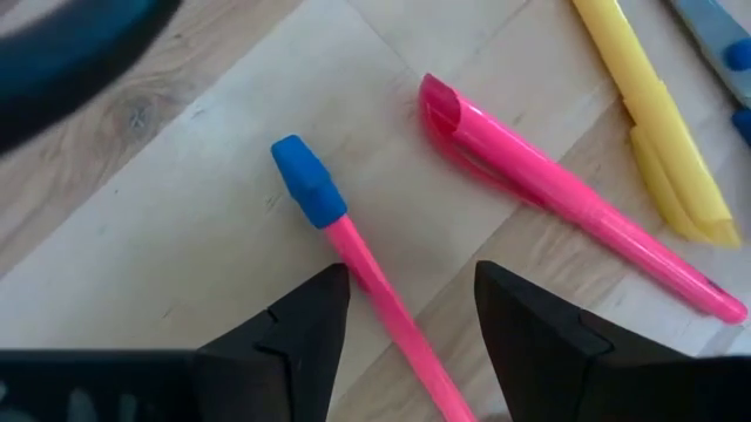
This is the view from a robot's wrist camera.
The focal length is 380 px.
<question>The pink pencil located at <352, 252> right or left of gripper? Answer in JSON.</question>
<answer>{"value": "left"}</answer>
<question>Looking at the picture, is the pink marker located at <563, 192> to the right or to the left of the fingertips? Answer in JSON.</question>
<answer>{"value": "right"}</answer>
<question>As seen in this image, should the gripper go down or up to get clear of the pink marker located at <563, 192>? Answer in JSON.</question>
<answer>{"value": "down"}</answer>
